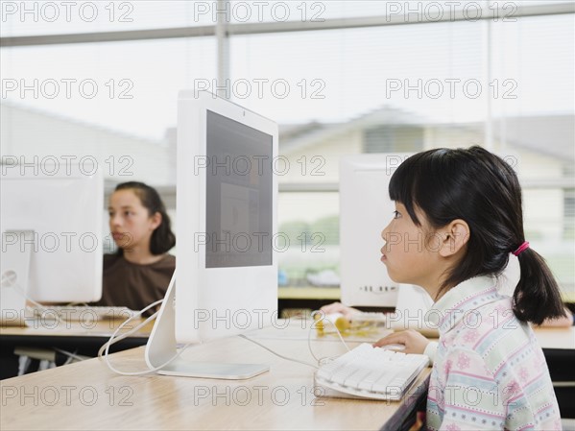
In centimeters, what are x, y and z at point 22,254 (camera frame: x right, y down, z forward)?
(-80, 12, 207)

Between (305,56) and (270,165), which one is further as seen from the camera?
(305,56)

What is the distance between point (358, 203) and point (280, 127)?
84.6 inches

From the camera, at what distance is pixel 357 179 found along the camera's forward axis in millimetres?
1893

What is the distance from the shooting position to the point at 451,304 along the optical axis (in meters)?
1.09

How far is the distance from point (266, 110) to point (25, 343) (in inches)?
90.7

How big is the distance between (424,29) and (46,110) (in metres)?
2.35

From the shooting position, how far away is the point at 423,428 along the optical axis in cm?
128

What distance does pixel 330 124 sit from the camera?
3.94 metres

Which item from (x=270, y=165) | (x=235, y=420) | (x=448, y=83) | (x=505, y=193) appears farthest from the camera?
(x=448, y=83)

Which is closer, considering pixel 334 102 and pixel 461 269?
pixel 461 269

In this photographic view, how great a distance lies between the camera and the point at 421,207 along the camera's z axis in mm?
1170

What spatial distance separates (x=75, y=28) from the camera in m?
4.34

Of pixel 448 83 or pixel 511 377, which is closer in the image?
pixel 511 377

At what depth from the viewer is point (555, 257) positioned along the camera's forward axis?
11.9ft

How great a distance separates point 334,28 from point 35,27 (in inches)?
76.2

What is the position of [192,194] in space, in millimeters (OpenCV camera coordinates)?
(-161, -36, 1161)

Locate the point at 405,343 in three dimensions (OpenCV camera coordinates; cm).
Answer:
(26, 28, 150)

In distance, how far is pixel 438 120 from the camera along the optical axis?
3845mm

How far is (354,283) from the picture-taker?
1899 mm

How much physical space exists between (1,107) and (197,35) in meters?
1.33

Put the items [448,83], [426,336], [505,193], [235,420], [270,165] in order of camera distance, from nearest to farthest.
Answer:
[235,420], [505,193], [270,165], [426,336], [448,83]

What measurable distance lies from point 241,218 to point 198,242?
201mm
